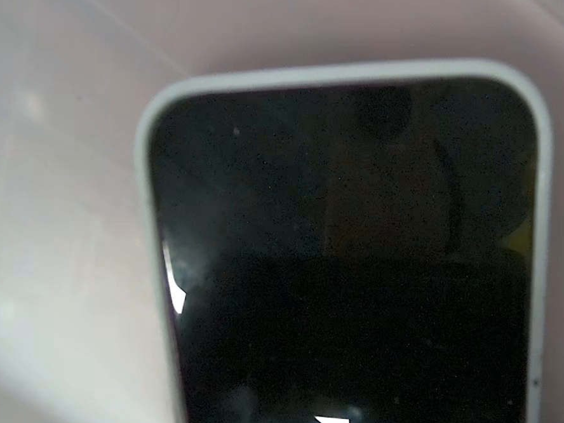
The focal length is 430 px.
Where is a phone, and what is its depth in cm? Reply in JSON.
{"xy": [345, 193], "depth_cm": 8.4}
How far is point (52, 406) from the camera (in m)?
0.112
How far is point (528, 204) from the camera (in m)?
0.081
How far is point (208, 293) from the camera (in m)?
0.091
